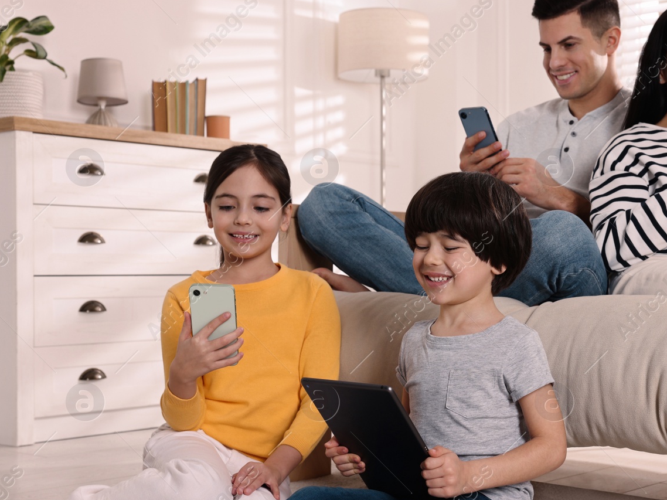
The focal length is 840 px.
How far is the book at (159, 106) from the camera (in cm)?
279.5
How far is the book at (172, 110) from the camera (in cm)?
276.0
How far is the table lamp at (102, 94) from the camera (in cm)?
261.7
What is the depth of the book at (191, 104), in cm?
277.5
